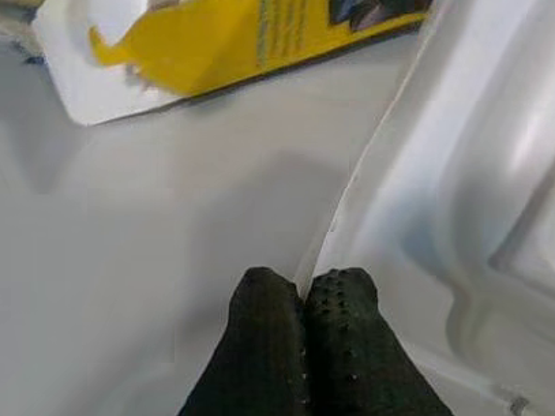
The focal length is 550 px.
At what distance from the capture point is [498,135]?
0.108m

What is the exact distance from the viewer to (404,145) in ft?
0.356

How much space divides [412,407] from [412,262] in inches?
2.03

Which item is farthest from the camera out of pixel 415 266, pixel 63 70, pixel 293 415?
pixel 63 70

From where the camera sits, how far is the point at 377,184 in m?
0.108

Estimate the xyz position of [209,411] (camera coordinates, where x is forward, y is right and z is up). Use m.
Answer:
(0.062, -0.008, -0.023)

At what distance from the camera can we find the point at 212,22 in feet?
0.449

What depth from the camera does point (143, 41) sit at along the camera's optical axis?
13.1 cm

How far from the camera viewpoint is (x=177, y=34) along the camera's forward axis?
13.4 centimetres

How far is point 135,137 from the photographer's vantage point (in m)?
0.154

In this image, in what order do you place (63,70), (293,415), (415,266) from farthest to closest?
(63,70) → (415,266) → (293,415)

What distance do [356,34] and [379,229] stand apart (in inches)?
3.05

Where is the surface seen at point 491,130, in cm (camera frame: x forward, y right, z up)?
(10.9, 4.1, 1.5)

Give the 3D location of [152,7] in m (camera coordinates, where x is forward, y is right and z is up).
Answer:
(0.121, -0.027, 0.043)

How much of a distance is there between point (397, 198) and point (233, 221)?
0.159ft

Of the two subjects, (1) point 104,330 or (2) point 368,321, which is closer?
(2) point 368,321

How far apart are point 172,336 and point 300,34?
0.288ft

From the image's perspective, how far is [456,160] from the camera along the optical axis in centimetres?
10.9

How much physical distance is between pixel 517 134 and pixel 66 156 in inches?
4.33

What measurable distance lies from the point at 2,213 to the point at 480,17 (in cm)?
11.9

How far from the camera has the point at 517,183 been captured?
0.345ft

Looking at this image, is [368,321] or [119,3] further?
[119,3]

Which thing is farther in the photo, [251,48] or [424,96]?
[251,48]
